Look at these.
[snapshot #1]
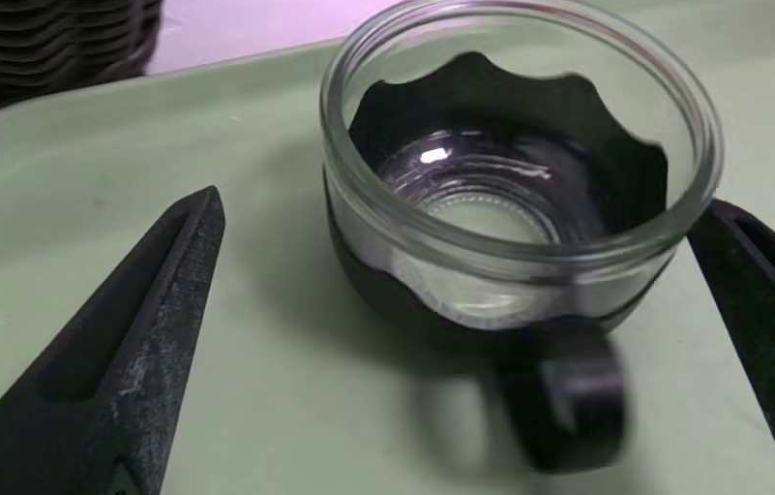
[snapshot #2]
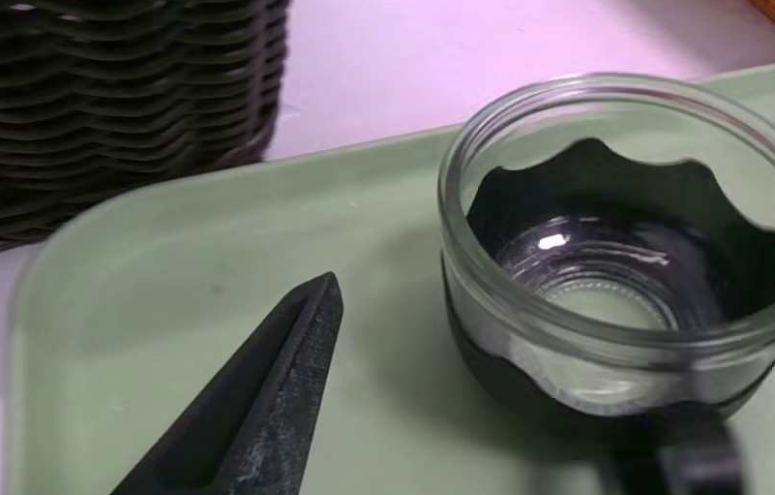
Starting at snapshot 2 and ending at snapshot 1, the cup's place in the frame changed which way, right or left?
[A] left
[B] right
A

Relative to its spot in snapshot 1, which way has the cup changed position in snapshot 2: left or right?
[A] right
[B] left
A

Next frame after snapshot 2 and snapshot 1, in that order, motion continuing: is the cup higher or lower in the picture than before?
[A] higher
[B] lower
A

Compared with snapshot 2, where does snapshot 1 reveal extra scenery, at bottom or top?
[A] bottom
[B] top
A

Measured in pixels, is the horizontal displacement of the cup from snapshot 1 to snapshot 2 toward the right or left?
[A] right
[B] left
A

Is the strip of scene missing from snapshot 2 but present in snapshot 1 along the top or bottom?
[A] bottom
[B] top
A

